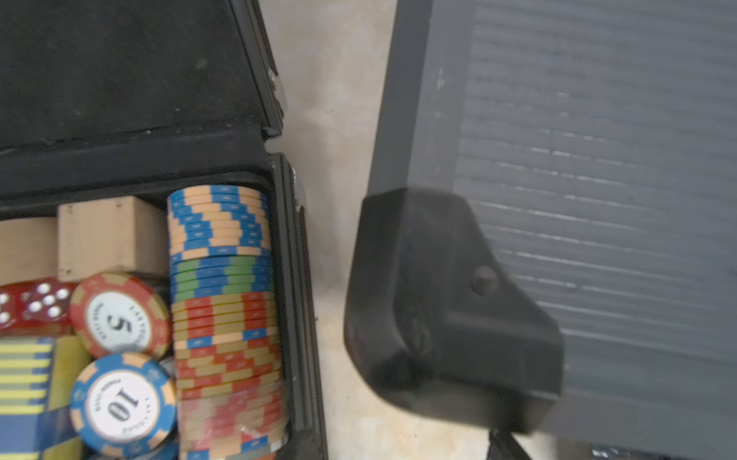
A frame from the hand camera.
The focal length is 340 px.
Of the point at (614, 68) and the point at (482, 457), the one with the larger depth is the point at (482, 457).
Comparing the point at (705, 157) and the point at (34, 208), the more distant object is the point at (34, 208).
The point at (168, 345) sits 14.0 cm from the camera.
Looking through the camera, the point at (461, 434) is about 15.4 cm away.
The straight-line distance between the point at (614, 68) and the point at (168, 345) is 17.5 cm.
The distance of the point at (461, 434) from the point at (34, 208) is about 20.9 cm.
